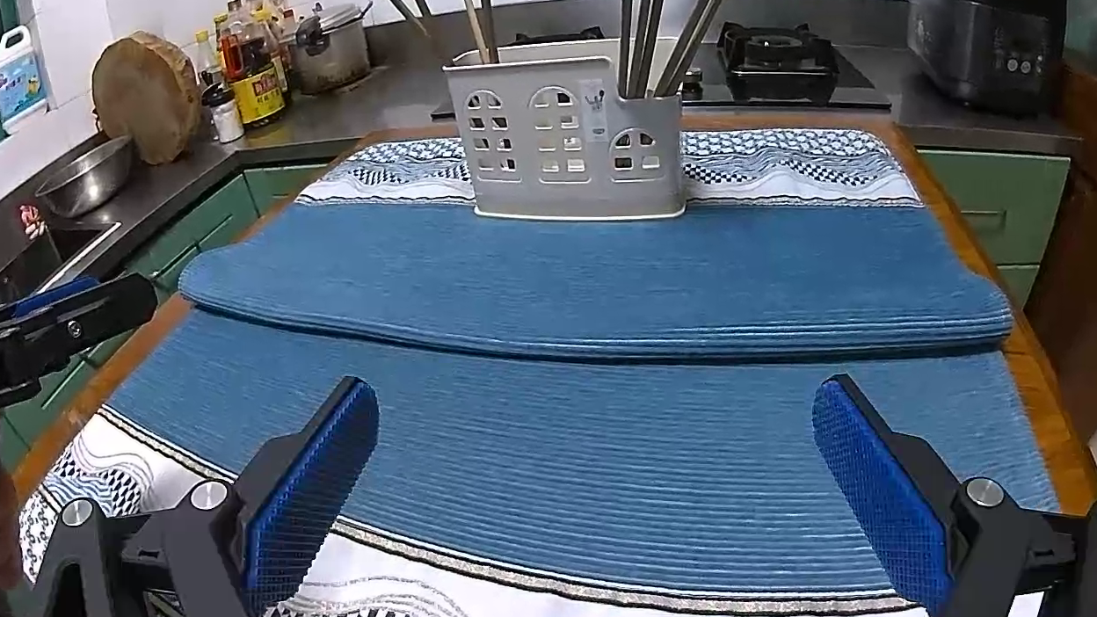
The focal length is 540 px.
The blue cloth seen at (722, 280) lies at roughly 375 mm from the camera.
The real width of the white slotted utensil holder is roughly 189 mm.
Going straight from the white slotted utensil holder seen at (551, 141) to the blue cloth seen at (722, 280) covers 179 mm.
